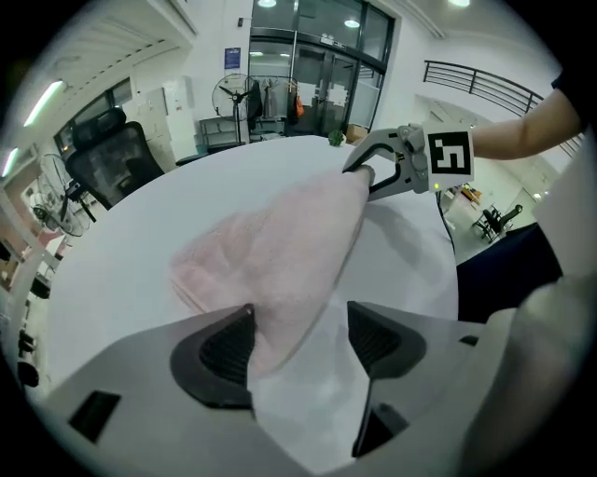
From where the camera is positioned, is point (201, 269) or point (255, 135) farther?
point (255, 135)

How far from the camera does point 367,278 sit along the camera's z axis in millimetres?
147

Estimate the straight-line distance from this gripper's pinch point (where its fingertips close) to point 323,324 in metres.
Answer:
0.028

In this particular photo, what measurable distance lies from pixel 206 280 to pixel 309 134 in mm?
4025

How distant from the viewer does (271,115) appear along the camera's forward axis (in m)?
2.298

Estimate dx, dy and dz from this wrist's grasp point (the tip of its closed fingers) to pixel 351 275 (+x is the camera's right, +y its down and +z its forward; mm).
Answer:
(51, -13, 38)

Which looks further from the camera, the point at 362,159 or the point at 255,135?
the point at 255,135

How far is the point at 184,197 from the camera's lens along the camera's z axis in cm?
21.9

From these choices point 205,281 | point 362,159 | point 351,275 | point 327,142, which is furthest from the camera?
point 327,142

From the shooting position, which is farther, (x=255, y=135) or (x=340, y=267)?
(x=255, y=135)

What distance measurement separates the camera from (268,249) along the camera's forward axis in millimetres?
151

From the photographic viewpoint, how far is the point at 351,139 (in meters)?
3.076

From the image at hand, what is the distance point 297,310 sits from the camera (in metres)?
0.114

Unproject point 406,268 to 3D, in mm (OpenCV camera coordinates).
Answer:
(144, 40, 158)

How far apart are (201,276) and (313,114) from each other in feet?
13.235

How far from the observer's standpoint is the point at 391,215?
0.761 feet

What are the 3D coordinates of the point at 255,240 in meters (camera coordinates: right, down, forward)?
(-0.050, 0.002, 0.160)

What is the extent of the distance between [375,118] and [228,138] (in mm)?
3949

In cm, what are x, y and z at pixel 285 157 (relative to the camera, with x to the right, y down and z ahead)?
(-3.4, -23.1, 36.7)

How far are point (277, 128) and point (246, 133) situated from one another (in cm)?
78.9

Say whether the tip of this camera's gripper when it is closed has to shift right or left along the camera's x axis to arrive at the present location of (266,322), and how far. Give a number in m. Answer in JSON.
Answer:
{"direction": "left", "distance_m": 0.038}

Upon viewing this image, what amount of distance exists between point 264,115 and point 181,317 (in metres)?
3.519

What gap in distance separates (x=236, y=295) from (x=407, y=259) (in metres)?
0.221

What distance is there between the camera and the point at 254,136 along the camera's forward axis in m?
2.592

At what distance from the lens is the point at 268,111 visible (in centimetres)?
222.6

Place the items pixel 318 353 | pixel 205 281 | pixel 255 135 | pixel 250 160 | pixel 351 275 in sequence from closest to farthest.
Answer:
pixel 318 353
pixel 205 281
pixel 351 275
pixel 250 160
pixel 255 135

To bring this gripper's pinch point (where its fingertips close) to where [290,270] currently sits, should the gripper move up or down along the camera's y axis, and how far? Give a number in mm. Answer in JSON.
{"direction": "up", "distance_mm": 22}
